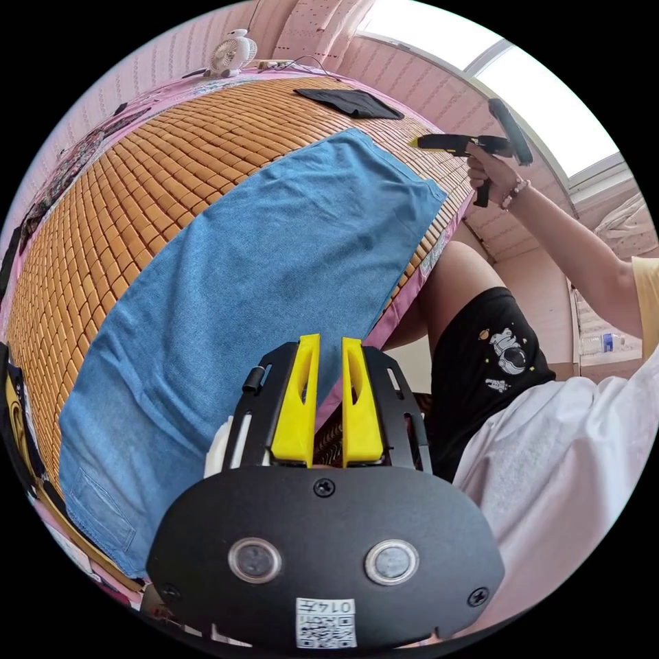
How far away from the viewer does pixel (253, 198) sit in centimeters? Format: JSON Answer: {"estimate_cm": 20.8}
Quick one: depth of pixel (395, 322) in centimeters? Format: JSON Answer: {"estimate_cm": 28.6}
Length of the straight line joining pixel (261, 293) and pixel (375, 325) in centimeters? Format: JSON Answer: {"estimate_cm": 15.0}
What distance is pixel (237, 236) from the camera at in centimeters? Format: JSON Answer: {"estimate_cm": 19.5}
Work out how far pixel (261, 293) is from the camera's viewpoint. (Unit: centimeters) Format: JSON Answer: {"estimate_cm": 19.2}
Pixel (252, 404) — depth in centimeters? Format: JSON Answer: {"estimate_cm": 7.5}
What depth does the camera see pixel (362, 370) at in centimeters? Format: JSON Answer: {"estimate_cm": 9.6}
